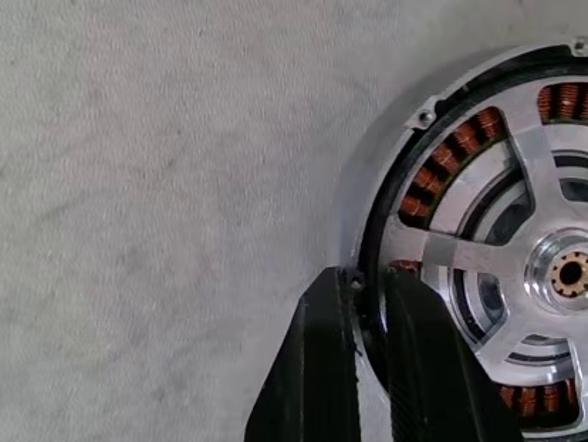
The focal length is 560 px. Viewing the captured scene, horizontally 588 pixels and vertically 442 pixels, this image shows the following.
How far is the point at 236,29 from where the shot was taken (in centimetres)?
13.5

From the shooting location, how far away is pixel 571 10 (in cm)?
16.1

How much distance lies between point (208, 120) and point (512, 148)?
68 mm

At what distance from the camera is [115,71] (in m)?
0.126

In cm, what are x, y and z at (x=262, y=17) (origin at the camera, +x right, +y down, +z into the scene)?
(-0.8, -5.0, 13.7)

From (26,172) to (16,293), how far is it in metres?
0.026

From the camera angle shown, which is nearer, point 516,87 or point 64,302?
point 516,87

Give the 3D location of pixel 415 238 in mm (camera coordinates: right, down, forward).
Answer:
(22, 3, 102)

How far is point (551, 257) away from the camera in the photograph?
101 mm

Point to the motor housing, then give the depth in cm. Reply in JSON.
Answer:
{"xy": [558, 276], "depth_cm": 10.2}

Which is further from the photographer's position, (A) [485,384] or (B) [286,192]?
(B) [286,192]

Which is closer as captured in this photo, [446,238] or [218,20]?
[446,238]

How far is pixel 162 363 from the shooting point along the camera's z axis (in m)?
0.128

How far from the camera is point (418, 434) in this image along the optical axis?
0.069 metres

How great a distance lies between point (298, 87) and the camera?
0.457 ft

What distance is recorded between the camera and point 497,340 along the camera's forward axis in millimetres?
104

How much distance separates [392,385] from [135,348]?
6.6 cm
